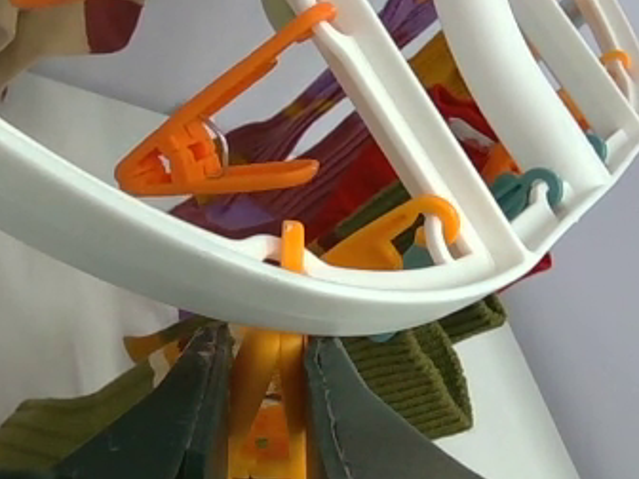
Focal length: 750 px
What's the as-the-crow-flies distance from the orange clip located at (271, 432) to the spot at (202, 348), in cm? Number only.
2.1
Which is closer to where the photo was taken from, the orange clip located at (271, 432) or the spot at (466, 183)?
orange clip located at (271, 432)
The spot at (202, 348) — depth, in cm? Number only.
12.4
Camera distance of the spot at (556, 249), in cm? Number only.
93.8
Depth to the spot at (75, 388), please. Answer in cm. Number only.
48.6
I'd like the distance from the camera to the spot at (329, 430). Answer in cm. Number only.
8.8
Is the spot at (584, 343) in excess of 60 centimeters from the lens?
yes
